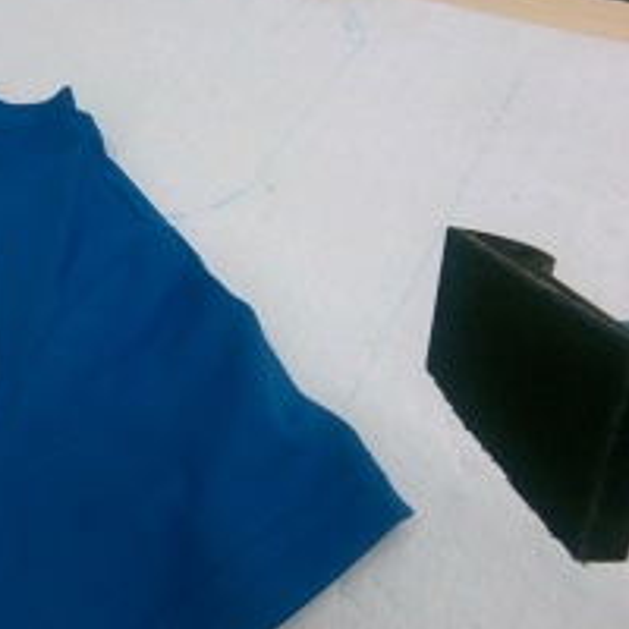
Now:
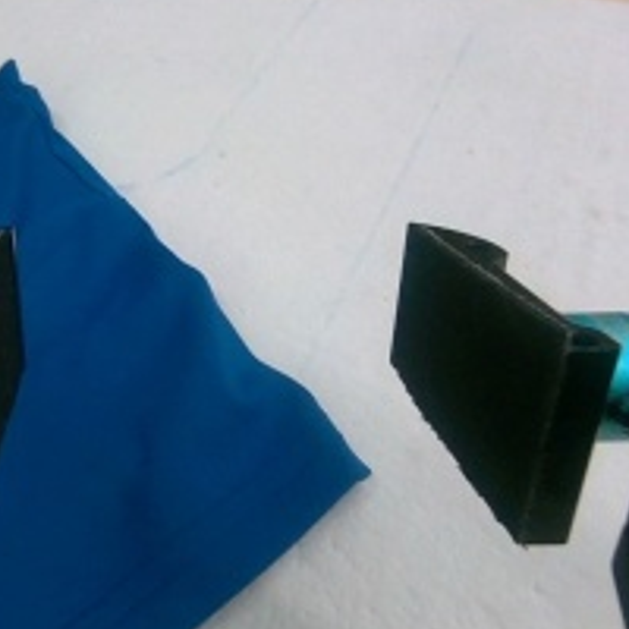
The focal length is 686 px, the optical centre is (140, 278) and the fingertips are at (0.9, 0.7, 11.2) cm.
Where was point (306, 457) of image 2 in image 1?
[349, 494]
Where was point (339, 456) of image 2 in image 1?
[382, 494]
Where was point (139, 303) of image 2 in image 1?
[187, 334]
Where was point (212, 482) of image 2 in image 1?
[257, 514]
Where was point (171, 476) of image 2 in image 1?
[216, 506]
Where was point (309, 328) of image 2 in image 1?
[354, 365]
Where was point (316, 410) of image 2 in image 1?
[359, 448]
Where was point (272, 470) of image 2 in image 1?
[316, 505]
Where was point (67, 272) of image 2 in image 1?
[117, 298]
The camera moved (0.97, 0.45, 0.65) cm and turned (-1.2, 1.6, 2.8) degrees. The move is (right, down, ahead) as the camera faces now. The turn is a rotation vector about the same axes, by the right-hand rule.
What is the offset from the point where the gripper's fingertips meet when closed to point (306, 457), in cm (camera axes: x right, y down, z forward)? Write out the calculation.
In image 1: (349, 494)
Lens distortion: small
Without the rotation = (349, 494) rotated by (1.2, -1.6, -2.8) degrees = (337, 467)
Parallax in x = 337 - 306 = 31 px
Pixels from centre = 337 - 140 = 197 px
Depth = (focal length * move right - pixels from centre * move ahead) / parallax = (686 * 0.97 - 197 * 0.65) / 31 = (665.42 - 128.05) / 31 = 537.37 / 31 = 17.3 cm
Right of the camera = (x - centre x) * depth / focal length = (306 - 140) * 17.3 / 686 = 4.2 cm
Down from the camera = (y - centre y) * depth / focal length = (457 - 278) * 17.3 / 686 = 4.5 cm
From the fingertips = (right, down, depth) - fingertips = (4.2, 4.5, 17.3) - (0.9, 0.7, 11.2) = (3.3, 3.8, 6.1) cm
Would the fingertips close on that exact spot? no
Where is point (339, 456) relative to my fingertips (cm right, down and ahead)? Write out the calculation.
In image 1: (382, 494)
Lens distortion: small
Without the rotation = (382, 494) rotated by (1.2, -1.6, -2.8) degrees = (369, 465)
Parallax in x = 369 - 339 = 30 px
Pixels from centre = 369 - 140 = 229 px
Depth = (focal length * move right - pixels from centre * move ahead) / parallax = (686 * 0.97 - 229 * 0.65) / 30 = (665.42 - 148.85) / 30 = 516.57 / 30 = 17.2 cm
Right of the camera = (x - centre x) * depth / focal length = (339 - 140) * 17.2 / 686 = 5.0 cm
Down from the camera = (y - centre y) * depth / focal length = (456 - 278) * 17.2 / 686 = 4.5 cm
From the fingertips = (right, down, depth) - fingertips = (5.0, 4.5, 17.2) - (0.9, 0.7, 11.2) = (4.1, 3.8, 6.0) cm
Would the fingertips close on that exact spot? no
